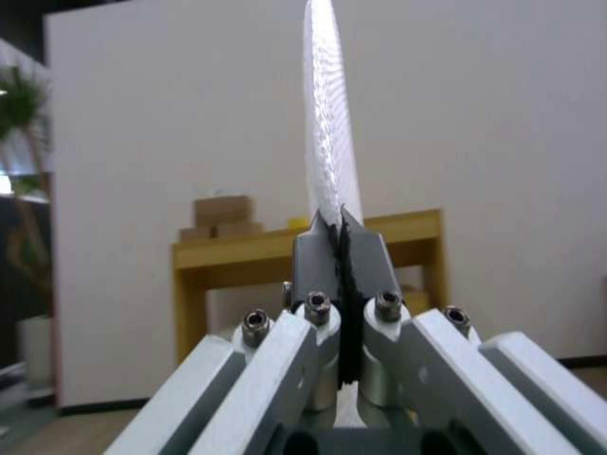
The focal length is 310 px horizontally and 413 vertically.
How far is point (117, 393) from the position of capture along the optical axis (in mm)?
1771

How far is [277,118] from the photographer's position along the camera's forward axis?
193.7 centimetres

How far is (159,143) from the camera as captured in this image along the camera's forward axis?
1.997 m

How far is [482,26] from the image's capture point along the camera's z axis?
1914 millimetres

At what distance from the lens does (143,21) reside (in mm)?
1956

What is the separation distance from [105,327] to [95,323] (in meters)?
0.060

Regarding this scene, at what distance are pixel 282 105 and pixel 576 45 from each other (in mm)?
1826

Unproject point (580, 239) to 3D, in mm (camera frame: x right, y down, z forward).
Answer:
(1673, 48, 1856)

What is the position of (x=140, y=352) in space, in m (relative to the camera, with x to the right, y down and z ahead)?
(-0.960, 0.543, 1.789)

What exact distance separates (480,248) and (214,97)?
1.839m

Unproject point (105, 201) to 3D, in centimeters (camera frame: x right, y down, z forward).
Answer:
(-123.1, -12.7, 189.3)

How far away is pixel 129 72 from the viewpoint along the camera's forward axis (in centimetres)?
201.5

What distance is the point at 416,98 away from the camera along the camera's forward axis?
195.2cm

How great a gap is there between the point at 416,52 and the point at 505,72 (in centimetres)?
57.2

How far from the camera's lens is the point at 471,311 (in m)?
1.884

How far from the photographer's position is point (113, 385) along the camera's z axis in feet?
5.834

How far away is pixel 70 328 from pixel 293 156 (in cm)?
152.5

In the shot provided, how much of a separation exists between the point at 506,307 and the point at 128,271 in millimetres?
2308
